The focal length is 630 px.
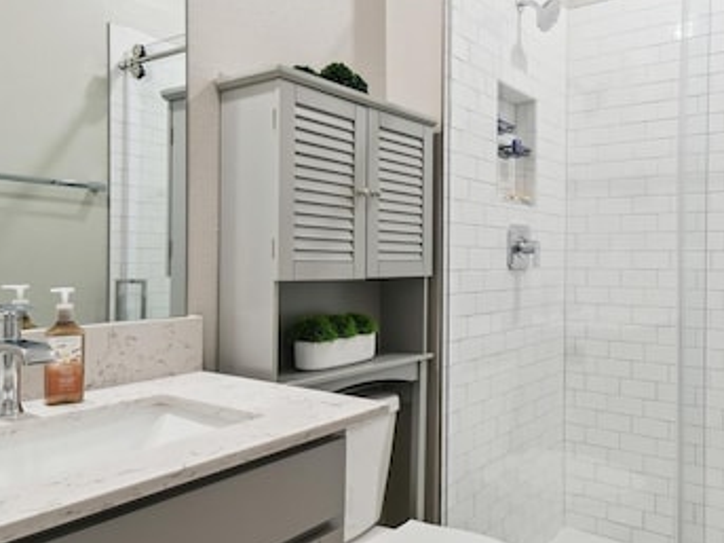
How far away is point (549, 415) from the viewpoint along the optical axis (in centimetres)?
232

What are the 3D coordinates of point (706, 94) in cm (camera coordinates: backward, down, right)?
(-187, -58, 112)

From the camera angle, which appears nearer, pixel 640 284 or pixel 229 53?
pixel 229 53

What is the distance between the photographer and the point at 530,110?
2261 millimetres

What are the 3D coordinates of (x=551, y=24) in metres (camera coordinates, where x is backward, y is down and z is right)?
(-2.24, -0.92, 0.71)

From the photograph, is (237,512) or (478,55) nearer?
(237,512)

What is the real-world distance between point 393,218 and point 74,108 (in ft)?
2.75

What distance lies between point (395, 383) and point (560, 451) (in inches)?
30.4

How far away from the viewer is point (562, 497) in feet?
7.66

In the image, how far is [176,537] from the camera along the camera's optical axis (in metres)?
0.94

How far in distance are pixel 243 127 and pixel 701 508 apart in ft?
5.93

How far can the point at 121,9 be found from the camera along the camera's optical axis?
1.51 metres

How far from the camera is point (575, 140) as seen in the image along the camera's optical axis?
2.29 m

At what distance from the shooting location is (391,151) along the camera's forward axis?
1.87 metres

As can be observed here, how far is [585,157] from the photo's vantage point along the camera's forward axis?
2280 millimetres

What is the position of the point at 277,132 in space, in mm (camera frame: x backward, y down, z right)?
(-1559, -335, -190)

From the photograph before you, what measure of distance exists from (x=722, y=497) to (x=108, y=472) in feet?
6.89

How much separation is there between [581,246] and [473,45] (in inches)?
32.9

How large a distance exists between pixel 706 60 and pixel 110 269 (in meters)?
1.85

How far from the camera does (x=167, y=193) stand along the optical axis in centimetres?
162

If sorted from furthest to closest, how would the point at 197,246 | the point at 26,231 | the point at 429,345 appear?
the point at 429,345
the point at 197,246
the point at 26,231

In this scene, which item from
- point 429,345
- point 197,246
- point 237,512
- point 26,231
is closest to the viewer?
point 237,512
